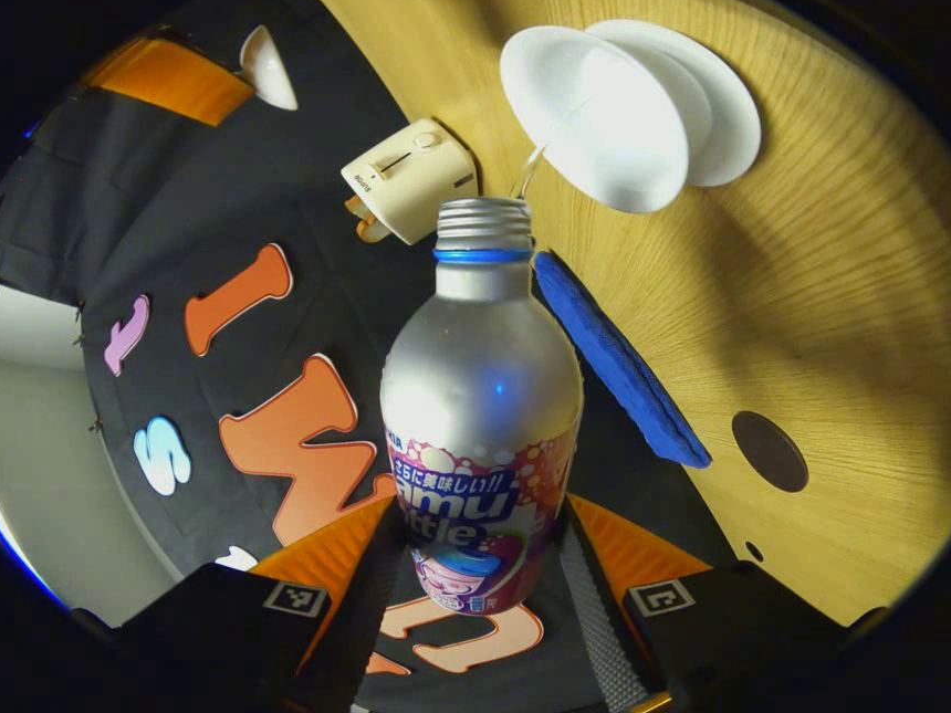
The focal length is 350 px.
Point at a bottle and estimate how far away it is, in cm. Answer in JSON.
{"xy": [481, 376], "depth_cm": 8.4}
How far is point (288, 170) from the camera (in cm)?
53.9
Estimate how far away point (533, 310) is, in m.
0.094
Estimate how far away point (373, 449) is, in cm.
51.1
